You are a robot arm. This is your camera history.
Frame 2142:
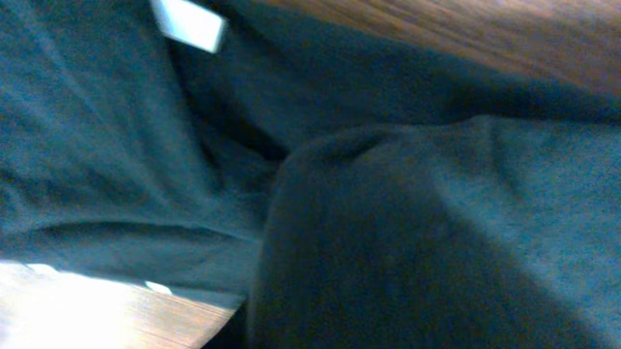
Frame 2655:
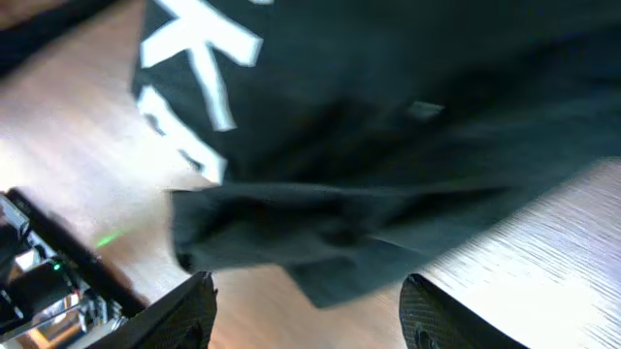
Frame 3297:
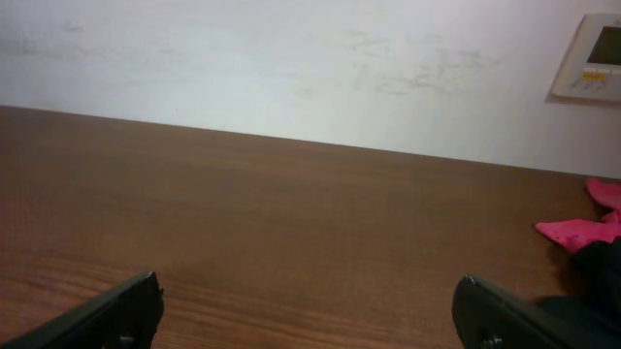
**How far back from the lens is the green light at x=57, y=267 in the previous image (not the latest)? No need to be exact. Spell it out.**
Nineteen inches

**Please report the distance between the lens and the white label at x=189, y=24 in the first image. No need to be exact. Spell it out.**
Five inches

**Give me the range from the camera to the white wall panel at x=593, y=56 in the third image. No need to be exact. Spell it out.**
Nineteen inches

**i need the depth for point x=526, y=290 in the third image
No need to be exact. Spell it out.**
Thirteen inches

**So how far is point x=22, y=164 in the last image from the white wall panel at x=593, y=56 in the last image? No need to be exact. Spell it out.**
Thirty-six inches

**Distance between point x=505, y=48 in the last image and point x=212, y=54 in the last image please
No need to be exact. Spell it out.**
Twenty inches

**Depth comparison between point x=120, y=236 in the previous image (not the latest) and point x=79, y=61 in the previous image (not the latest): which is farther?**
Point x=120, y=236 in the previous image (not the latest)

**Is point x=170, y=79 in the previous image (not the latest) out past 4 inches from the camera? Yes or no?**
Yes

